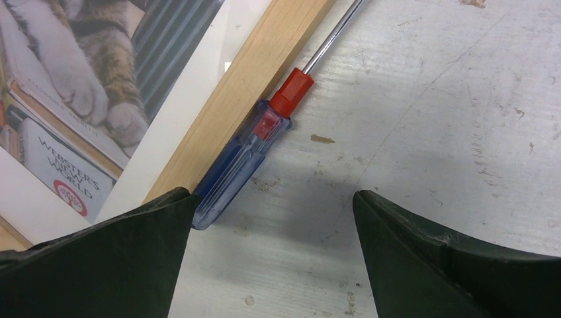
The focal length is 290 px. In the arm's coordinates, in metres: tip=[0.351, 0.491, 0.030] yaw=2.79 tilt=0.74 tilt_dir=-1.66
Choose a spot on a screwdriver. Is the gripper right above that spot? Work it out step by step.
Screwdriver: pixel (240, 158)
Where the gripper would land: (277, 187)
Offset right in the picture ≈ -0.016 m
Offset up in the picture ≈ 0.018 m
Picture right, in the arm's axes = (cos(yaw), sin(yaw)) = (cos(2.79), sin(2.79)) = (-0.939, 0.344)
Picture up, in the arm's axes = (-sin(yaw), cos(yaw)) = (-0.344, -0.939)
Move = offset right * picture right + offset up * picture up = -0.016 * (-0.939, 0.344) + 0.018 * (-0.344, -0.939) = (0.009, -0.022) m
Target = tip + move = (0.351, 0.491) + (0.009, -0.022) = (0.360, 0.469) m
Length of the move = sqrt(0.009^2 + (-0.022)^2) = 0.024 m
Lined up (within 0.02 m)? 0.024 >= 0.02, so no
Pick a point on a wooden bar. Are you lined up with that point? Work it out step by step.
Wooden bar: pixel (291, 19)
Where the gripper would land: (277, 187)
Offset right in the picture ≈ 0.010 m
Offset up in the picture ≈ 0.083 m
Picture right, in the arm's axes = (cos(yaw), sin(yaw)) = (cos(2.79), sin(2.79)) = (-0.939, 0.344)
Picture up, in the arm's axes = (-sin(yaw), cos(yaw)) = (-0.344, -0.939)
Move = offset right * picture right + offset up * picture up = 0.010 * (-0.939, 0.344) + 0.083 * (-0.344, -0.939) = (-0.038, -0.074) m
Target = tip + move = (0.351, 0.491) + (-0.038, -0.074) = (0.313, 0.417) m
Length of the move = sqrt((-0.038)^2 + (-0.074)^2) = 0.083 m
Lined up (within 0.02 m)? 0.083 >= 0.02, so no
